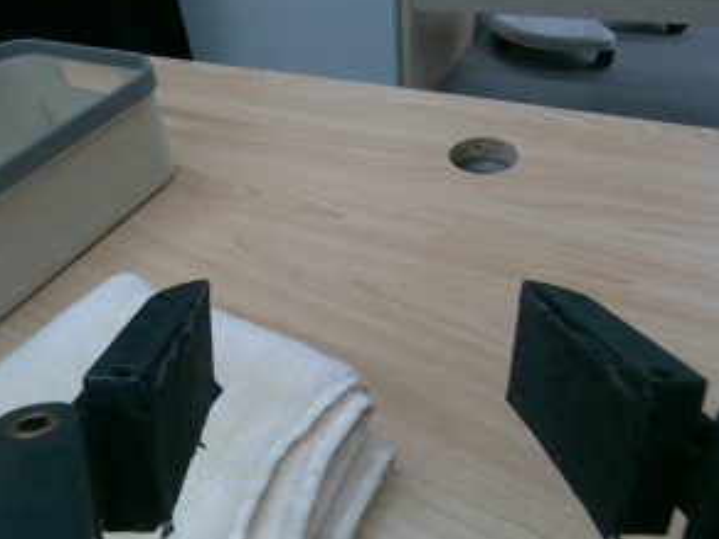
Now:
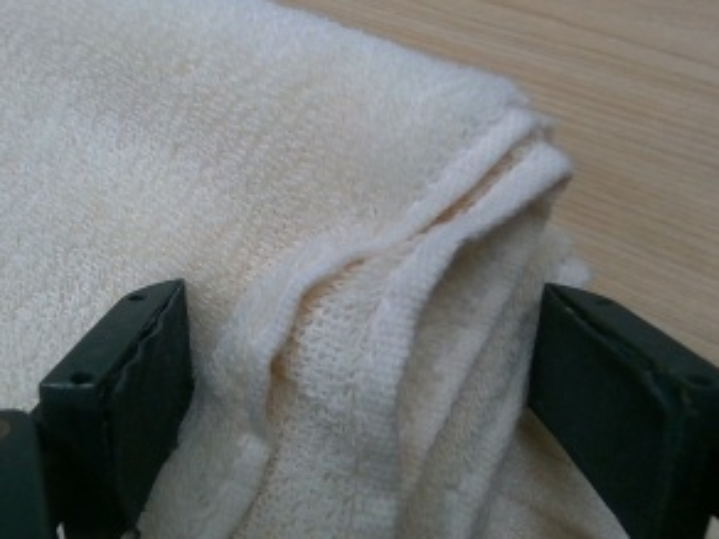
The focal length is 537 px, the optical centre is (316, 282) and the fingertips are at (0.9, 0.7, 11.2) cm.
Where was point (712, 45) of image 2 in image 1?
[474, 321]
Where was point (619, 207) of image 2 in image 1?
[419, 413]
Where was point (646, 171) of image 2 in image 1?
[434, 392]
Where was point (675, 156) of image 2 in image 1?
[450, 384]
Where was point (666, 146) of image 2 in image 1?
[446, 378]
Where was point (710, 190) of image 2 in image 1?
[464, 403]
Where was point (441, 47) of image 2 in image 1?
[337, 317]
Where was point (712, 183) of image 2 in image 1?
[466, 399]
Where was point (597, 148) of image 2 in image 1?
[412, 380]
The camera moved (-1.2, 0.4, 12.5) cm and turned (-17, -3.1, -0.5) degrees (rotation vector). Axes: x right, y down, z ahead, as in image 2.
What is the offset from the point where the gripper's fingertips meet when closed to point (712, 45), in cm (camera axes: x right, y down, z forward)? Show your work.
In image 1: (474, 321)
Lens distortion: small
Corrected for the turn = (474, 321) rotated by (17, 3.1, 0.5) degrees = (511, 160)
Parallax in x = 511 − 712 = -201 px
Pixels from centre = 511 − 316 = 195 px
Depth = (focal length × move right − pixels from centre × move ahead) / parallax = (537 × (-1.2) − 195 × 12.5) / (-201) = (-644.4 − 2437.5) / (-201) = -3081.9 / (-201) = 15.3 cm
Right of the camera = (x − centre x) × depth / focal length = (712 − 316) × 15.3 / 537 = 11.3 cm
Down from the camera = (y − centre y) × depth / focal length = (45 − 282) × 15.3 / 537 = -6.8 cm
From the fingertips = (right, down, depth) − fingertips = (11.3, -6.8, 15.3) − (0.9, 0.7, 11.2) = (10.4, -7.5, 4.1) cm
Between the fingers? no
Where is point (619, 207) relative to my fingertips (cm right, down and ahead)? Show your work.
In image 1: (419, 413)
Lens distortion: small
Corrected for the turn = (419, 413) rotated by (17, 3.1, 0.5) degrees = (446, 253)
Parallax in x = 446 − 619 = -173 px
Pixels from centre = 446 − 316 = 130 px
Depth = (focal length × move right − pixels from centre × move ahead) / parallax = (537 × (-1.2) − 130 × 12.5) / (-173) = (-644.4 − 1625) / (-173) = -2269.4 / (-173) = 13.1 cm
Right of the camera = (x − centre x) × depth / focal length = (619 − 316) × 13.1 / 537 = 7.4 cm
Down from the camera = (y − centre y) × depth / focal length = (207 − 282) × 13.1 / 537 = -1.8 cm
From the fingertips = (right, down, depth) − fingertips = (7.4, -1.8, 13.1) − (0.9, 0.7, 11.2) = (6.5, -2.5, 1.9) cm
Between the fingers? no
